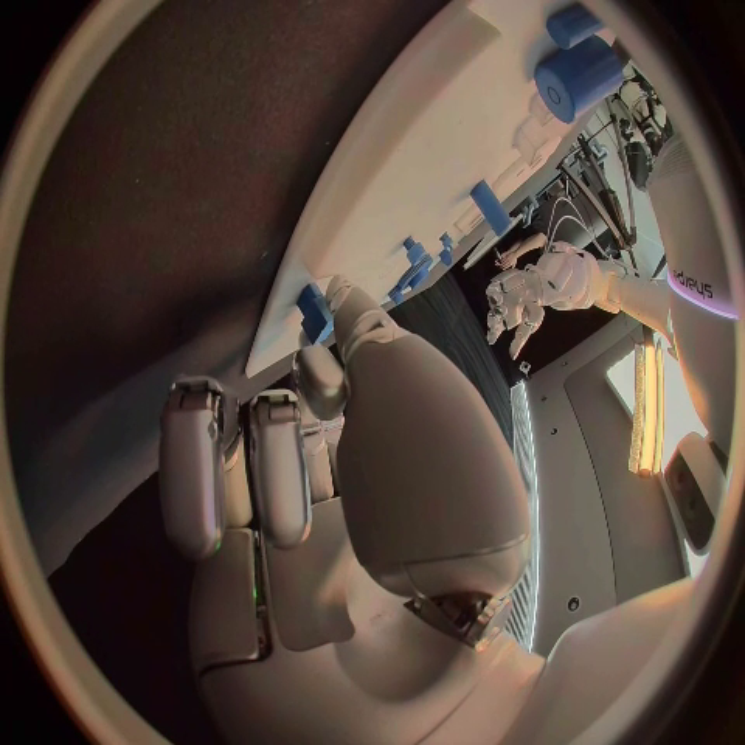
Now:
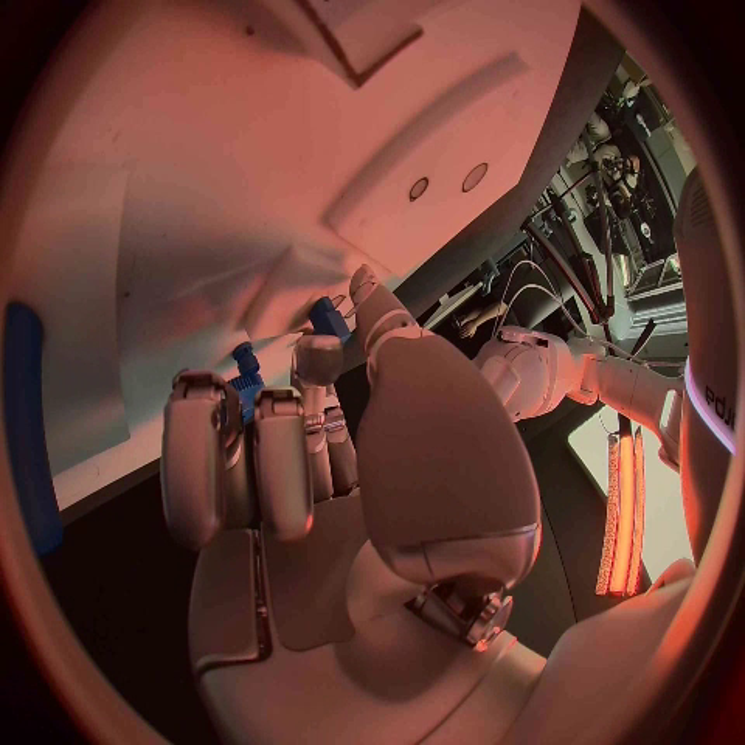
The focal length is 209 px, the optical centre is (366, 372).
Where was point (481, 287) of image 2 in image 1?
[522, 219]
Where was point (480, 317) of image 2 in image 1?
[520, 248]
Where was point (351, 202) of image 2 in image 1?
[502, 180]
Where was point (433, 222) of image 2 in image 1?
[516, 183]
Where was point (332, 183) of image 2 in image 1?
[500, 174]
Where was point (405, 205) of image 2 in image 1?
[513, 180]
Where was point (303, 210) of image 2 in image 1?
[491, 182]
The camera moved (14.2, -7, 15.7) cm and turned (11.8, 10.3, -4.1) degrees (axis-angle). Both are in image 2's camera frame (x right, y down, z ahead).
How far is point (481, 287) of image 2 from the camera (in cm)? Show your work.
In image 1: (522, 219)
Lens distortion: too large to triangulate
Depth by eye ≈ 125.9 cm
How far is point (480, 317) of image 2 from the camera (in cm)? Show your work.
In image 1: (520, 248)
Lens distortion: too large to triangulate
Depth by eye ≈ 156.8 cm
